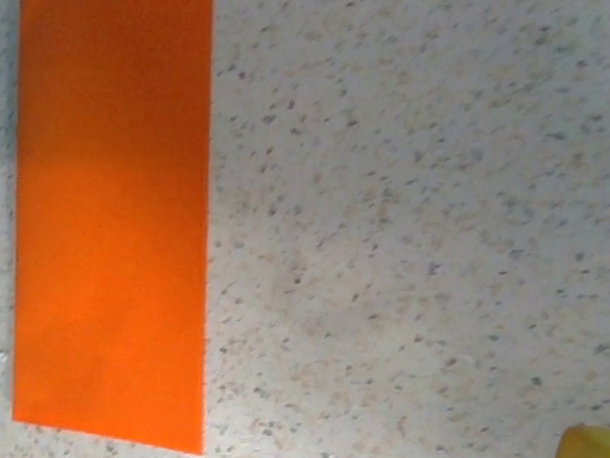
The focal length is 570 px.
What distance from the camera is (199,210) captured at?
222 millimetres

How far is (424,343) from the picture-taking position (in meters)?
0.192

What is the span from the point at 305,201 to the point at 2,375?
6.64 inches

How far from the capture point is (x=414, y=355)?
193 mm

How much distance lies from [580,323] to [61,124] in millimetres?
218

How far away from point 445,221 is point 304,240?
5.0 cm

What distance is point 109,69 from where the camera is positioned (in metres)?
0.240

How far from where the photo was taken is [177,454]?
221 mm

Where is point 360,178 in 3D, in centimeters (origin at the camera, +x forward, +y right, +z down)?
(20.2, 1.9, -1.8)

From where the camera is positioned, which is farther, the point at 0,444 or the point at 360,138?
the point at 0,444

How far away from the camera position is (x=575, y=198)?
18.0cm

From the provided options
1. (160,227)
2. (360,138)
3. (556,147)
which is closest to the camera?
(556,147)

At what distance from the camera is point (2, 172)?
10.19 inches

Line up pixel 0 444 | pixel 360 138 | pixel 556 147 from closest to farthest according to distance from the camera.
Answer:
1. pixel 556 147
2. pixel 360 138
3. pixel 0 444

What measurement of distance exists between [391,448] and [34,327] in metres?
0.164

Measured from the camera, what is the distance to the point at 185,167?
22.5 centimetres

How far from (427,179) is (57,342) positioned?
0.171 meters

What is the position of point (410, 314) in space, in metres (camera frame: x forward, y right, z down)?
(0.194, 0.035, 0.029)

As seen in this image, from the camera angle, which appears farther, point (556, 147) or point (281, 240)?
point (281, 240)

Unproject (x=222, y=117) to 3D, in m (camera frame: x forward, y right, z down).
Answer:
(0.221, -0.032, -0.043)

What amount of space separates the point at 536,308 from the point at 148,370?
5.78 inches

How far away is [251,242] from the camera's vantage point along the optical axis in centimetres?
21.4

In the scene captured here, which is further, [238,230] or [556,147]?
[238,230]
